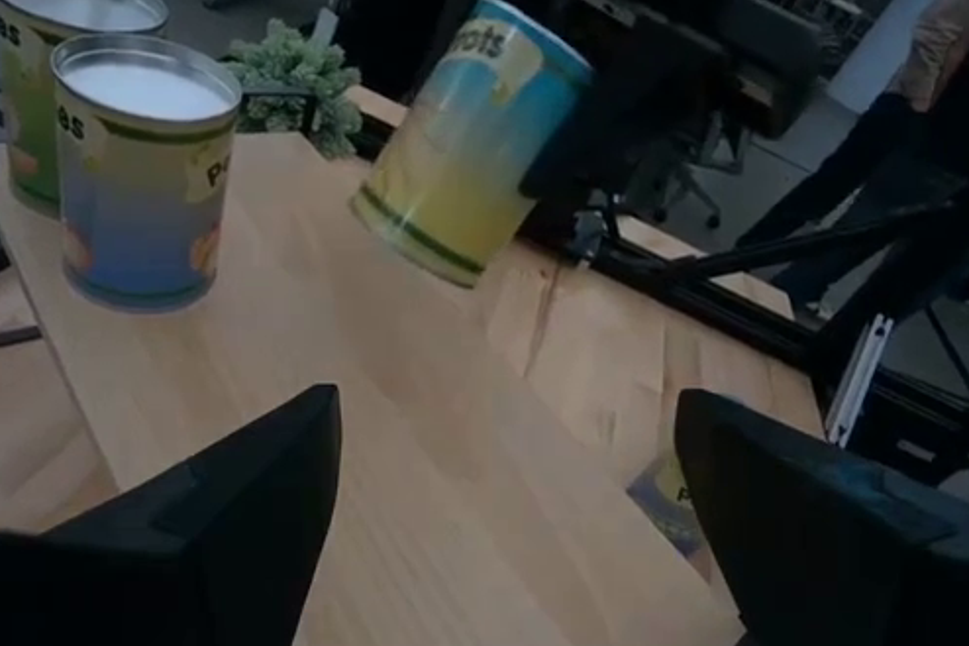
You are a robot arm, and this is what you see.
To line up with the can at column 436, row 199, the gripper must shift left.
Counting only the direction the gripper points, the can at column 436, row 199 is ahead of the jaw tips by 16.5 cm.
